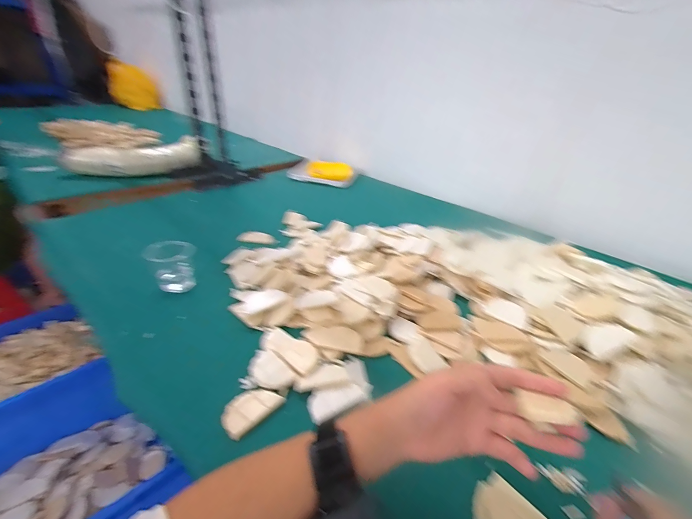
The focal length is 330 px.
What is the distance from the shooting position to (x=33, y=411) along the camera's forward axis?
772 millimetres

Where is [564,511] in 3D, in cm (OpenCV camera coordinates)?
(21.9, 25.2, 31.9)

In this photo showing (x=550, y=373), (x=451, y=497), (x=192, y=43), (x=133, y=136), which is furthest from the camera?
(x=133, y=136)

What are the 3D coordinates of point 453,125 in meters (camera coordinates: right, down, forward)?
(0.395, -0.486, 1.216)

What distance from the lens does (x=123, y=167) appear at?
3.742ft

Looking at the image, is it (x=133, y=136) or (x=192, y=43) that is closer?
(x=192, y=43)

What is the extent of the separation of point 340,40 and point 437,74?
0.414 metres

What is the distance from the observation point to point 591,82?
36.59 inches

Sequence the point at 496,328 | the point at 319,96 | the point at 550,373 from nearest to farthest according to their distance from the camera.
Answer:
1. the point at 550,373
2. the point at 496,328
3. the point at 319,96

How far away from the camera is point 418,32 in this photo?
3.757 feet

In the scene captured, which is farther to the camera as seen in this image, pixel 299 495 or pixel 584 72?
pixel 584 72

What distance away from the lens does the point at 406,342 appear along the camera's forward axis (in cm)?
50.2

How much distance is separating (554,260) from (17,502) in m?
1.201

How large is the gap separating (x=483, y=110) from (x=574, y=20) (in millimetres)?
313

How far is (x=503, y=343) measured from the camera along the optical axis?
0.497 meters

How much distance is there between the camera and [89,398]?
84.4 centimetres

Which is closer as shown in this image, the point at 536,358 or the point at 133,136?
the point at 536,358

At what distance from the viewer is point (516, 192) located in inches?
45.89

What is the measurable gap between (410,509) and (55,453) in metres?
0.897

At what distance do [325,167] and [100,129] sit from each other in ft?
3.466

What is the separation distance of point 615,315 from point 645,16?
0.838 m

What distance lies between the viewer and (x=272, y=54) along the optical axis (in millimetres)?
1216

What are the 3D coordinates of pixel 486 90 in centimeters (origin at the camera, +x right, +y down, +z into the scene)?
(46.8, -55.7, 110.5)
